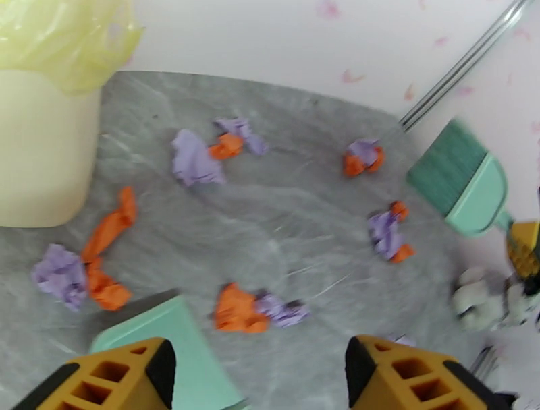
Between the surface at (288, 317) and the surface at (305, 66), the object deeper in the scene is the surface at (305, 66).
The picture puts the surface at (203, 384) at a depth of 25.1 cm.
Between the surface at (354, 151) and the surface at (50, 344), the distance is 58.3 cm.
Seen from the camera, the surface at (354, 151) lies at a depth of 53.7 cm.
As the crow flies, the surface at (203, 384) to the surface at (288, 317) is 12.6 cm.
